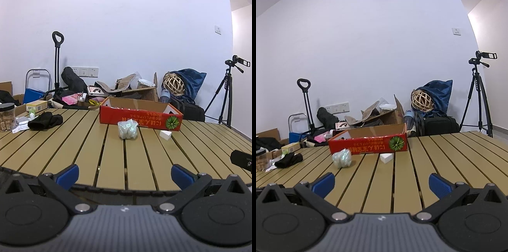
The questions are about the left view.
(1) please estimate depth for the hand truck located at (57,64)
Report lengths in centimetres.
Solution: Its depth is about 97.1 cm.
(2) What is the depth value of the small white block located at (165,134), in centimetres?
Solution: Estimated at 49.3 cm.
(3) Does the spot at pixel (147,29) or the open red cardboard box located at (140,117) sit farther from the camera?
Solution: The spot at pixel (147,29) is the farther one.
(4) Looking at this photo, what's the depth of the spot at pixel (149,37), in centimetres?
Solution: Roughly 113.4 cm from the viewpoint.
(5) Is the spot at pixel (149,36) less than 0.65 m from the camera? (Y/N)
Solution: N
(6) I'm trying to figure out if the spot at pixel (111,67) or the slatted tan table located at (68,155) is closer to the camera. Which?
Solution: The slatted tan table located at (68,155) is nearer.
